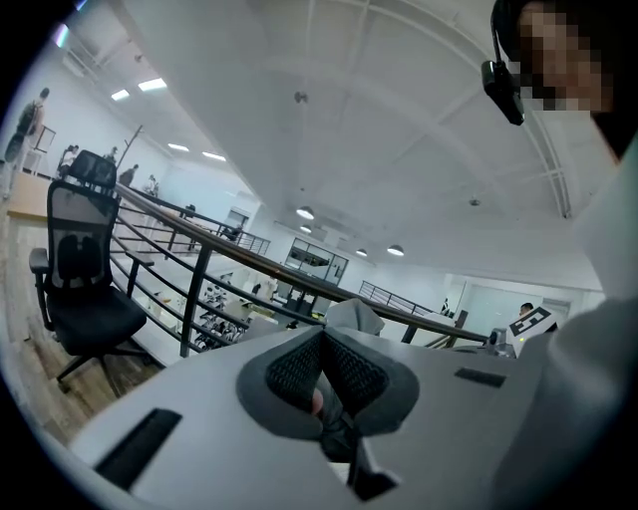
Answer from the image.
Prompt: Which of these is closer to the viewer: the point at (x=335, y=156) or the point at (x=406, y=132)?
Response: the point at (x=406, y=132)

Prompt: Let me know the depth of the point at (x=241, y=146).
Response: around 2.23 m

Prompt: the depth at the point at (x=215, y=180)?
Response: around 4.54 m

Prompt: Range to the point at (x=351, y=225)?
Response: around 6.35 m

